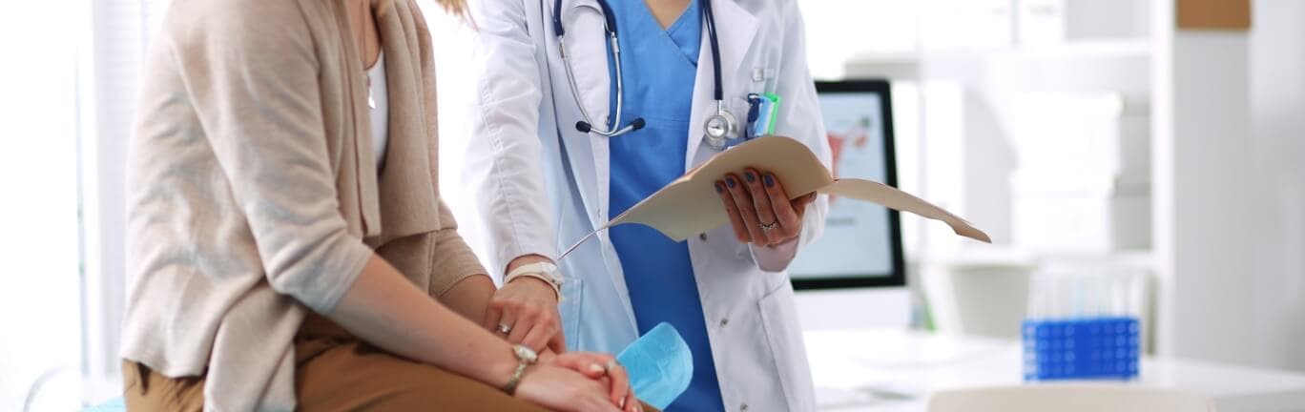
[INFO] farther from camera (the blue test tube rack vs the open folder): the blue test tube rack
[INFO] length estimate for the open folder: 0.44 m
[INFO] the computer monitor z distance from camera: 3.30 m
